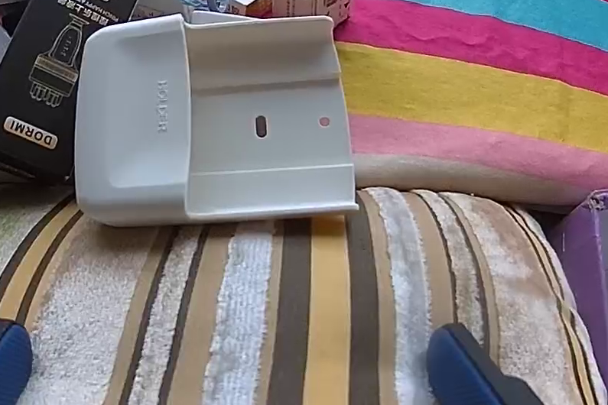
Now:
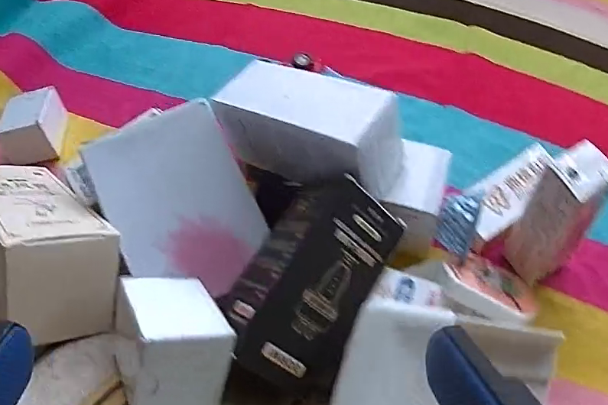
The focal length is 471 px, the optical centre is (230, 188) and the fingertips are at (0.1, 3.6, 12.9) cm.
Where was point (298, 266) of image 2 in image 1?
[24, 36]
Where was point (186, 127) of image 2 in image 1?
out of view
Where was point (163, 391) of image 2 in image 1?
out of view
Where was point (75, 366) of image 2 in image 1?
out of view
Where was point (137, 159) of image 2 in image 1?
out of view
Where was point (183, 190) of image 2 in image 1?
out of view
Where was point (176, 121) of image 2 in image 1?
out of view
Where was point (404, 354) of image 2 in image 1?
[134, 65]
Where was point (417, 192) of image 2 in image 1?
out of view
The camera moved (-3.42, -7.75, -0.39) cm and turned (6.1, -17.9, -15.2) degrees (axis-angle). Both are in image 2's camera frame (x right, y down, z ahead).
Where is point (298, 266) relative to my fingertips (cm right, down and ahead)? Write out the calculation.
Match in image 1: (24, 36)
Lens distortion: too large to triangulate
Depth ≈ 17.8 cm
Right of the camera = (x − centre x) × depth / focal length = (298 − 230) × 17.8 / 471 = 2.6 cm
Down from the camera = (y − centre y) × depth / focal length = (266 − 188) × 17.8 / 471 = 2.9 cm
From the fingertips = (right, down, depth) − fingertips = (2.6, 2.9, 17.8) − (0.1, 3.6, 12.9) = (2.5, -0.7, 4.9) cm
Would closing now pinch that exact spot? no
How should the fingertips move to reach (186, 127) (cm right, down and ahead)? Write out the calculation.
Match in image 1: out of view, so can't triangulate
Depth ≈ 21.9 cm
Right of the camera = (x − centre x) × depth / focal length = (186 − 230) × 21.9 / 471 = -2.0 cm
Down from the camera = (y − centre y) × depth / focal length = (127 − 188) × 21.9 / 471 = -2.8 cm
From the fingertips = (right, down, depth) − fingertips = (-2.0, -2.8, 21.9) − (0.1, 3.6, 12.9) = (-2.1, -6.4, 9.0) cm
Would closing now pinch that exact spot? no
